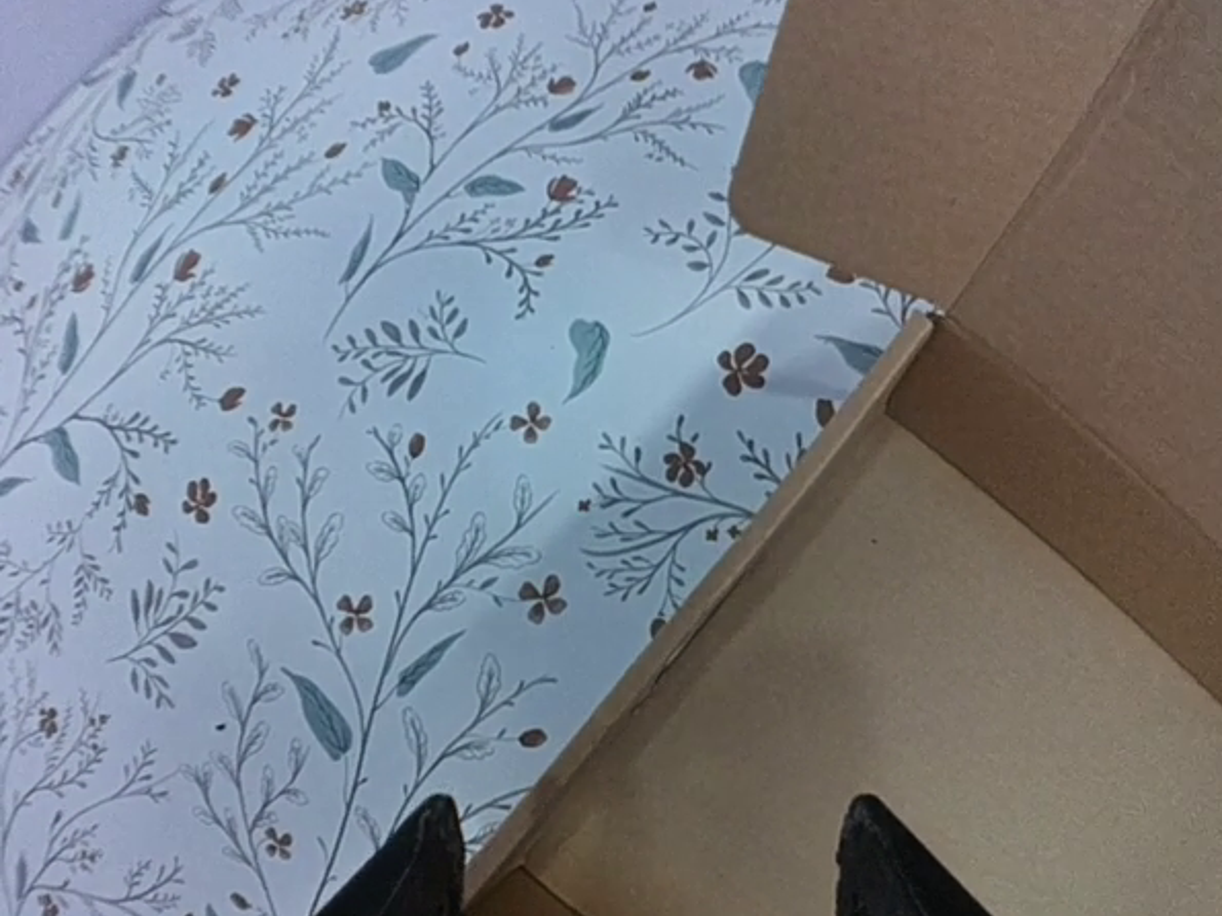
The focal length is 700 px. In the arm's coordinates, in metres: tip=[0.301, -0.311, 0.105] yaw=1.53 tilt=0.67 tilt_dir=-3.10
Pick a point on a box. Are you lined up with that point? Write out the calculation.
Box: pixel (1015, 613)
Going straight down, the gripper lands at: (673, 740)
Error right in the image ≈ 0.106 m
Error up in the image ≈ 0.033 m
Image right, in the arm's axes = (cos(yaw), sin(yaw)) = (cos(1.53), sin(1.53)) = (0.041, 0.999)
Image up, in the arm's axes = (-sin(yaw), cos(yaw)) = (-0.999, 0.041)
Move = error right * image right + error up * image up = 0.106 * (0.041, 0.999) + 0.033 * (-0.999, 0.041) = (-0.029, 0.107) m
Target = tip + move = (0.301, -0.311) + (-0.029, 0.107) = (0.272, -0.204) m
Distance to move = sqrt((-0.029)^2 + 0.107^2) = 0.111 m
Lined up (within 0.02 m)? 0.111 >= 0.02, so no
